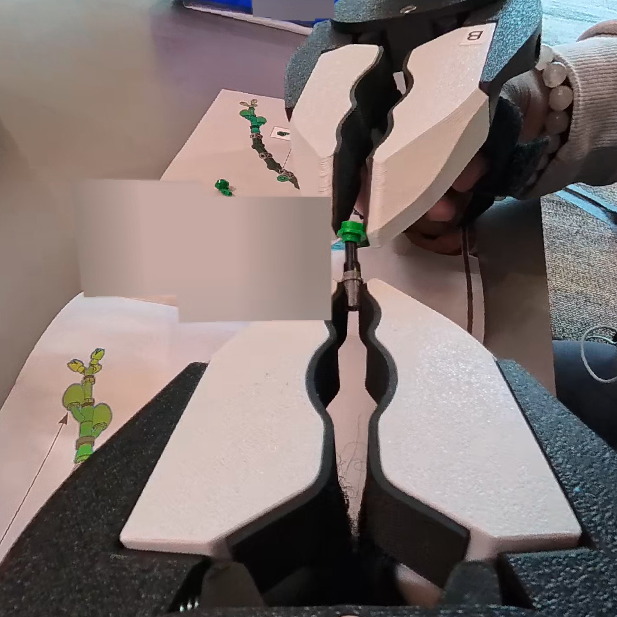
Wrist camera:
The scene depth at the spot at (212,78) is 353 mm.
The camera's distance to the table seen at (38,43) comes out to 375 mm.
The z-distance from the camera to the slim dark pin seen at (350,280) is 126 mm.
